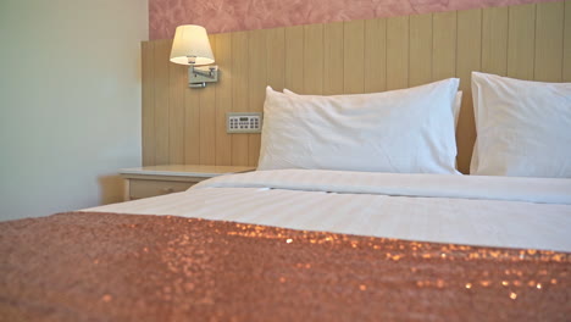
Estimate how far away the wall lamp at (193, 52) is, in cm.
201.1
